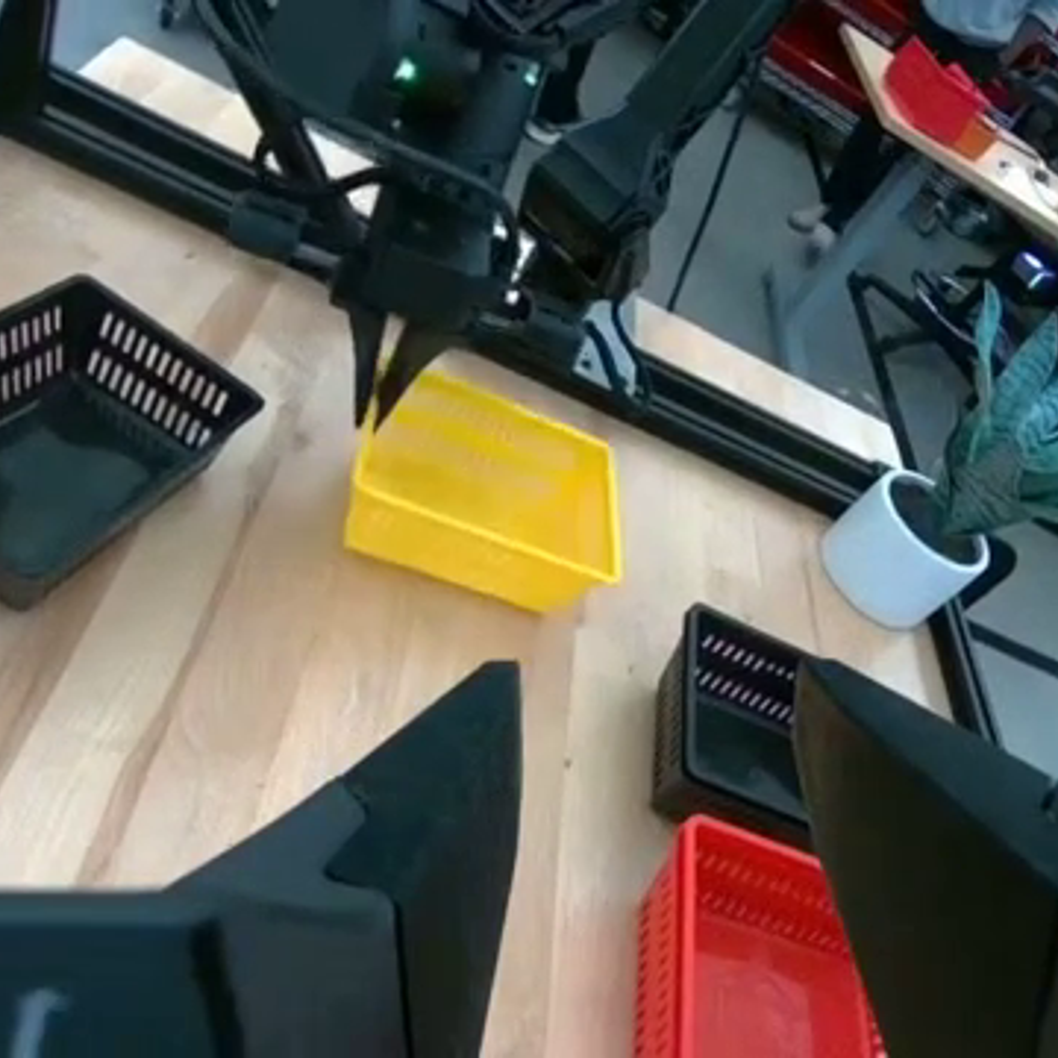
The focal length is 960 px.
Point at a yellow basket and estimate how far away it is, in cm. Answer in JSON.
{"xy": [486, 489], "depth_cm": 57.9}
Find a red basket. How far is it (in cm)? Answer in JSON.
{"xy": [936, 98], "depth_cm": 217.4}
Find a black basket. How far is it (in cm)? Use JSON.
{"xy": [10, 442], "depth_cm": 44.5}
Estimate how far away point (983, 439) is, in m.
0.62
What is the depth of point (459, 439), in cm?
56.6
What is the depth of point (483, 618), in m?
0.52
